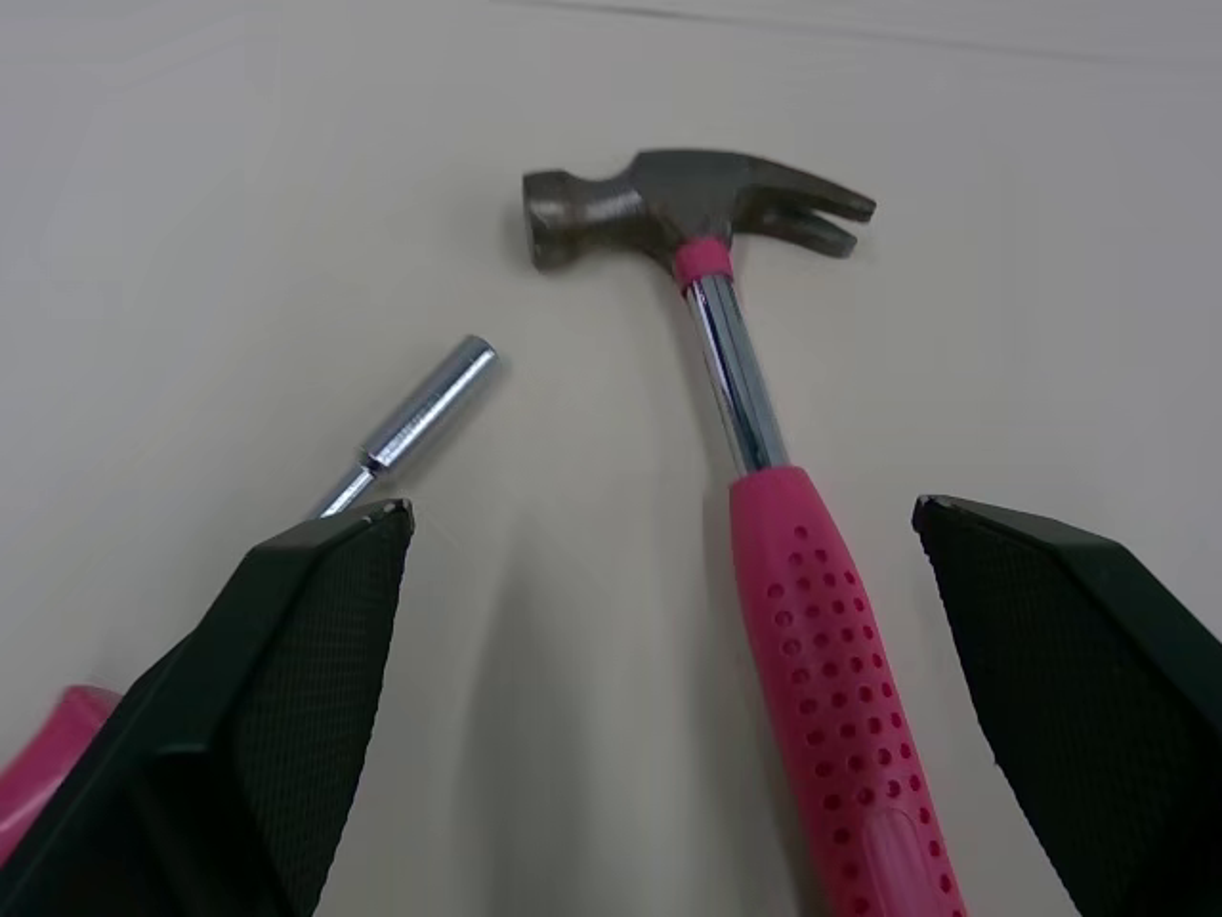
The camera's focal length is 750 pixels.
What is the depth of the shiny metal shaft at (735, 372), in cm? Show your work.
Physical size ~ 1.0 cm
Endpoints: (710, 381), (757, 366)
Size in pixels = sqrt((757 - 710)**2 + (381 - 366)**2) = 49 px
Distance from the camera = focal length * physical size / size in pixels = 750 * 1.0 / 49 = 15.3 cm
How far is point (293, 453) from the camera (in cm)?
14.7
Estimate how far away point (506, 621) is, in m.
0.134
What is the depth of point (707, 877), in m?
0.117
